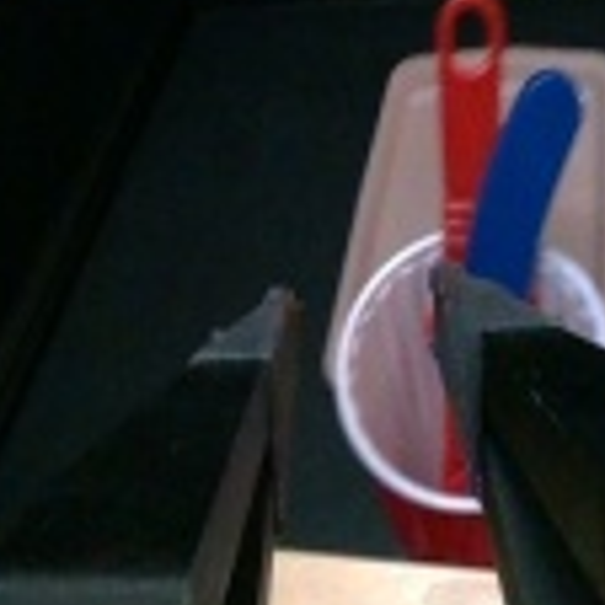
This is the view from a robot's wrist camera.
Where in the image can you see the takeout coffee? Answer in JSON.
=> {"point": null}
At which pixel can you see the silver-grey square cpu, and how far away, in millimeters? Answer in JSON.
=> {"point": null, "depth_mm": null}
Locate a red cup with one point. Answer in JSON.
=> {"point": [398, 398]}
